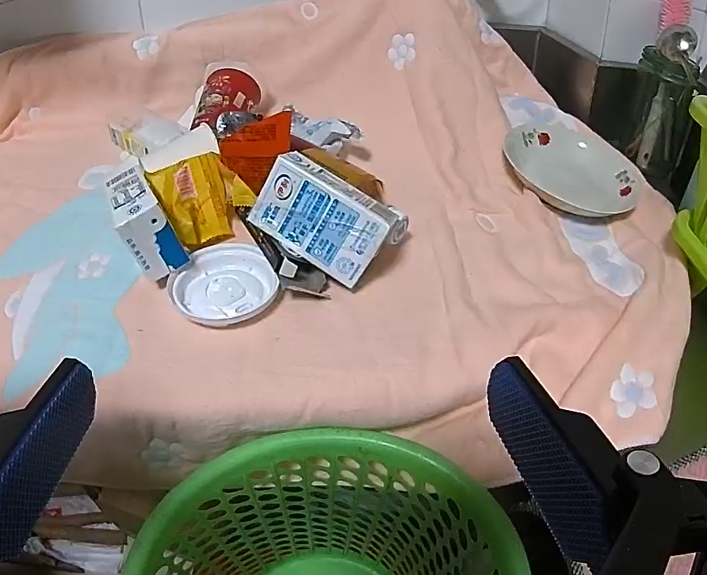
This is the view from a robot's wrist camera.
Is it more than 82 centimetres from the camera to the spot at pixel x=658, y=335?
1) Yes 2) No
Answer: 2
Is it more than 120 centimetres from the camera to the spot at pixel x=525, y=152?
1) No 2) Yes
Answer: 1
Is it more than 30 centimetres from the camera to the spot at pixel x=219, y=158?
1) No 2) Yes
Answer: 2
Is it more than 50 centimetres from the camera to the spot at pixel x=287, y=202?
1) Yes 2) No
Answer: 2
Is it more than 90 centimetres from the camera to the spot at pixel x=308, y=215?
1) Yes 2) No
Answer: 2
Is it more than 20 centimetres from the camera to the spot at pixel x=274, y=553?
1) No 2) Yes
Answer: 2
